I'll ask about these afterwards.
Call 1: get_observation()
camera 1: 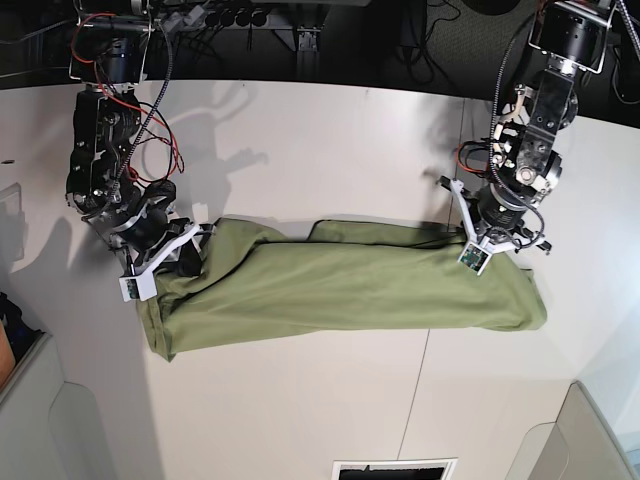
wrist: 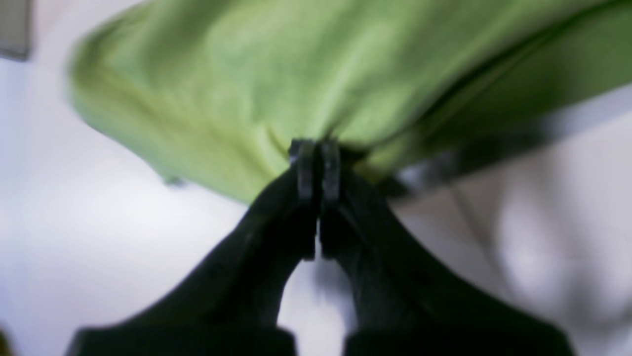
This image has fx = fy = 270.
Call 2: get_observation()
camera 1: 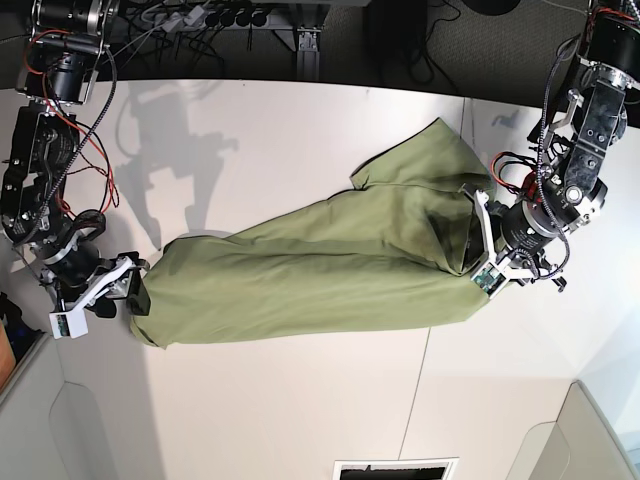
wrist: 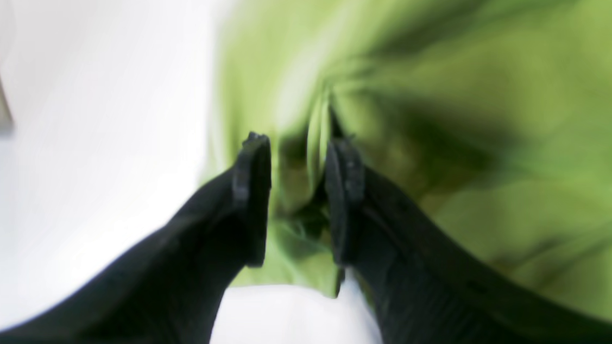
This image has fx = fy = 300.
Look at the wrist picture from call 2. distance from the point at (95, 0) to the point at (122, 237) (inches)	8.6
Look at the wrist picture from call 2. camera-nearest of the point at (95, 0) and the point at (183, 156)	point at (183, 156)
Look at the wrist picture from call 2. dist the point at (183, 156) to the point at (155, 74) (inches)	2.9
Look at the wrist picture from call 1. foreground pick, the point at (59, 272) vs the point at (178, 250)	point at (178, 250)
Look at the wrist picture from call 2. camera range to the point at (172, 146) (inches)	9.2
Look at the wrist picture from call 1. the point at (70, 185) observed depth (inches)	8.9
